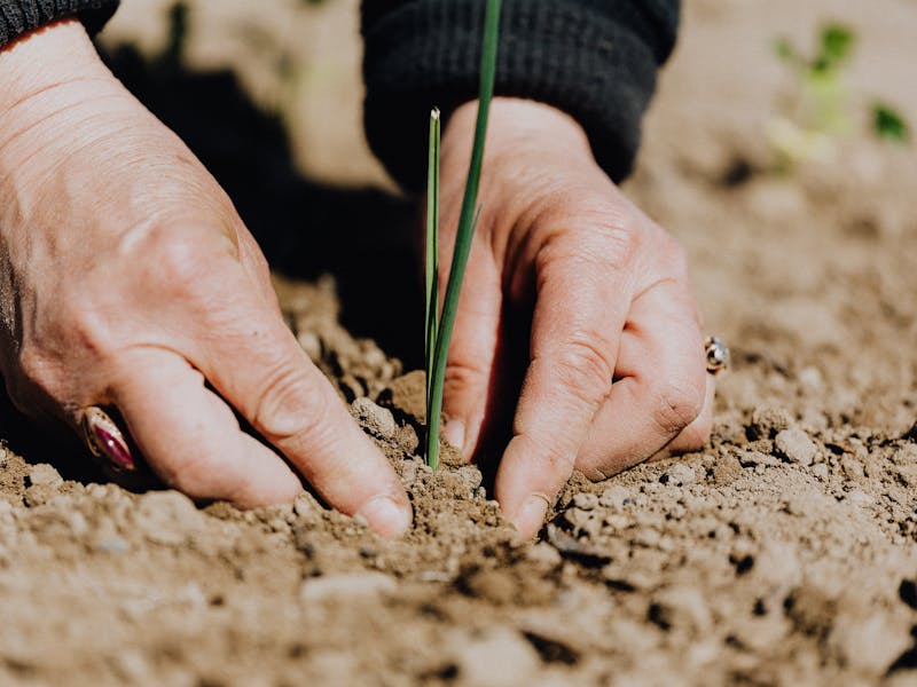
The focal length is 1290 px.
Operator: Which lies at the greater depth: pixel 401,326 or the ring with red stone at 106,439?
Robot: Pixel 401,326.
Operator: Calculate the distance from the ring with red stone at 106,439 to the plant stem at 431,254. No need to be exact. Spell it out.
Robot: Four inches.
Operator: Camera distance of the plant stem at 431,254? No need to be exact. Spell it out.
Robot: Thirteen inches.
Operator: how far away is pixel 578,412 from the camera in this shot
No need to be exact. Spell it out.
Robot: Thirteen inches.
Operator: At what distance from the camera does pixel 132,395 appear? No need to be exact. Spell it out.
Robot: Twelve inches.
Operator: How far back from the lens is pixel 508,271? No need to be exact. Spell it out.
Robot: Fourteen inches.
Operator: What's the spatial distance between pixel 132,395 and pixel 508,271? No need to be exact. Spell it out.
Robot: Five inches.
